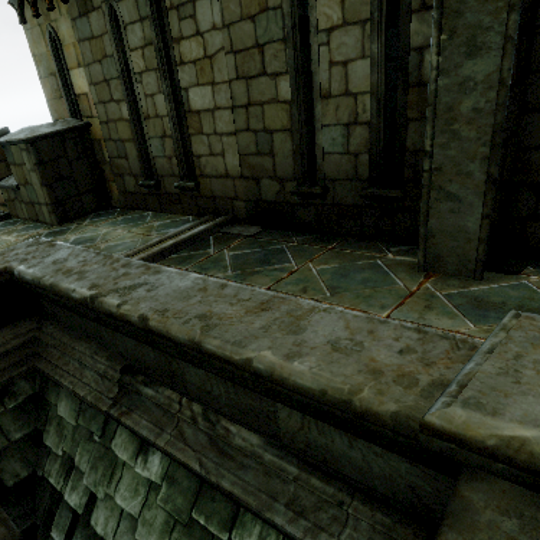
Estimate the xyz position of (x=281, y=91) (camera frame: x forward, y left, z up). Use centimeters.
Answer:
(579, -8, 200)

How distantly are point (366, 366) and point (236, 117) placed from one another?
188 inches

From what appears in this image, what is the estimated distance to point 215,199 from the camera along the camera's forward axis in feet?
23.4

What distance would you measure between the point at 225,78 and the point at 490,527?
5.82m

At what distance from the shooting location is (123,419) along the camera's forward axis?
3.53 m

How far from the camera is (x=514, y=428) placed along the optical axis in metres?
1.59

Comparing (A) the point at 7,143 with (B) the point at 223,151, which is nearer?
(B) the point at 223,151

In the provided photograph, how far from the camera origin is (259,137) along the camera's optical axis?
6.20 m

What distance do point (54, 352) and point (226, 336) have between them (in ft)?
8.70

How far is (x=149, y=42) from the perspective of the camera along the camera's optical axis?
6.82 m

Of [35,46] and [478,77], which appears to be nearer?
[478,77]

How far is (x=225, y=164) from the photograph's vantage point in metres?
6.75

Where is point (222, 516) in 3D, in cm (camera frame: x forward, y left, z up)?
(277, 31, -160)

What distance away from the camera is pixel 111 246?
6.64 metres

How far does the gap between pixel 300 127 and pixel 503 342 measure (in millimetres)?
4268

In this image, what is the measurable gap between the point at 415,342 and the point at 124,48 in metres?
6.78

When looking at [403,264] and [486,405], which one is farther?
[403,264]

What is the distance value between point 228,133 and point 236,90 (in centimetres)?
55

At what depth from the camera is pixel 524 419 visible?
1.62 metres

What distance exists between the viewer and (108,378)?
3.76m

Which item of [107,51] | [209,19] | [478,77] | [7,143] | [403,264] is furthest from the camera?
[7,143]

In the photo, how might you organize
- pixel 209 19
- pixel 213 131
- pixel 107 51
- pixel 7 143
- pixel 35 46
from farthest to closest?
pixel 35 46
pixel 7 143
pixel 107 51
pixel 213 131
pixel 209 19

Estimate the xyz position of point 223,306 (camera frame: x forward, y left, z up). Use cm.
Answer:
(309, 32, -25)
